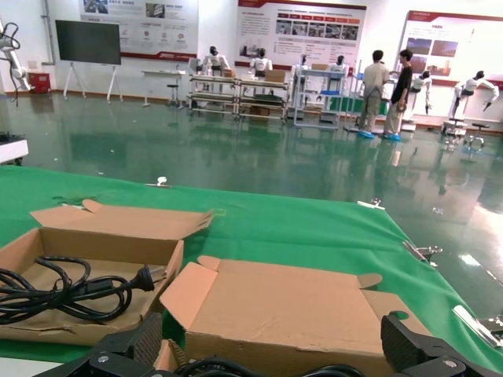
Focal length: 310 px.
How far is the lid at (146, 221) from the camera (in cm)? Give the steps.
Real span ~ 31.5 cm
Endpoints: (34, 211), (207, 227)
Span in the image = sqrt((207 - 34)**2 + (227 - 211)**2) = 174 px
Distance from the camera = focal length * real span / span in the image = 310 * 31.5 / 174 = 56.1 cm
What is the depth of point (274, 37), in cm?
613.8
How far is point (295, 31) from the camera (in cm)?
608.9
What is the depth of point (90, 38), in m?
5.848
